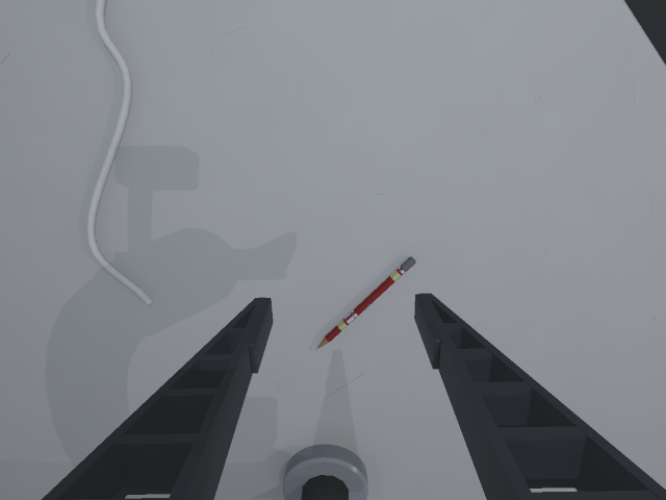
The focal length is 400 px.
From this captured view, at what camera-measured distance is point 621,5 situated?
287 mm

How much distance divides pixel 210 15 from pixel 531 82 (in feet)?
0.794

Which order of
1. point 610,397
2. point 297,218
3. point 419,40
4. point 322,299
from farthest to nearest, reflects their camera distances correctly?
point 610,397, point 322,299, point 297,218, point 419,40

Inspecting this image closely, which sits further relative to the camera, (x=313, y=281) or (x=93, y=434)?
(x=93, y=434)

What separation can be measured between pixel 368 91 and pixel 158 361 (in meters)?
0.314

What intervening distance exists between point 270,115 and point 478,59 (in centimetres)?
16.1

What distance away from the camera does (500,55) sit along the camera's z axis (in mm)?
298

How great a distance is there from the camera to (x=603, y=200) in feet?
1.094

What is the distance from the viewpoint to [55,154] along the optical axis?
1.071 ft

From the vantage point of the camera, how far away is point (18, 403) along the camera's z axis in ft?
1.347

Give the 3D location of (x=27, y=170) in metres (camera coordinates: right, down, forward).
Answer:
(-0.250, -0.065, 0.331)

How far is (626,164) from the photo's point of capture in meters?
0.323

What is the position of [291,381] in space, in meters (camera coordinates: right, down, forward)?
(-0.040, 0.130, 0.397)

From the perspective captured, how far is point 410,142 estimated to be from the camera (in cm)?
32.0

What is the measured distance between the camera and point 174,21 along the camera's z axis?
0.293 meters

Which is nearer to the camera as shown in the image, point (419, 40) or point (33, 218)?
point (419, 40)

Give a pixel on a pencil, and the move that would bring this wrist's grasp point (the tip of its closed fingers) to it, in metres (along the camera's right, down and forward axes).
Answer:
[368,301], offset (0.028, 0.024, 0.210)

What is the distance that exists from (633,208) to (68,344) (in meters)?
0.521
